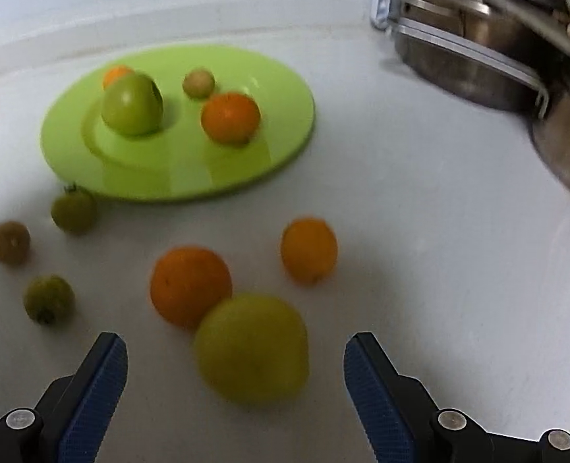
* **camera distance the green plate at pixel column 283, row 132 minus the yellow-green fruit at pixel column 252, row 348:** 13.9 cm
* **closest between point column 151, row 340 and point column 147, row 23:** Point column 151, row 340
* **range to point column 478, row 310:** 22.1 cm
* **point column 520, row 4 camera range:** 26.0 cm
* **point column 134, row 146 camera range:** 28.9 cm
